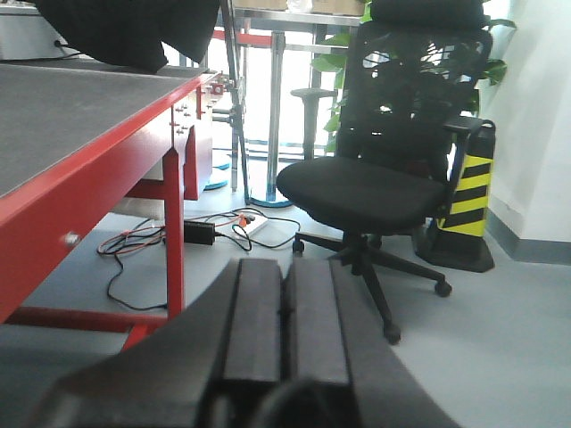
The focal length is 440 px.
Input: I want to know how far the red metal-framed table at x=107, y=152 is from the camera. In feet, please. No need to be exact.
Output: 2
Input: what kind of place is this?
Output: it looks like an indoor workspace or lab with a smooth grey floor.
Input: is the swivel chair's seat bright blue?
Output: no, the seat is black
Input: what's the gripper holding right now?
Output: nothing, it looks empty
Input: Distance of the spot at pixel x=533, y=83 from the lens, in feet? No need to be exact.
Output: 6
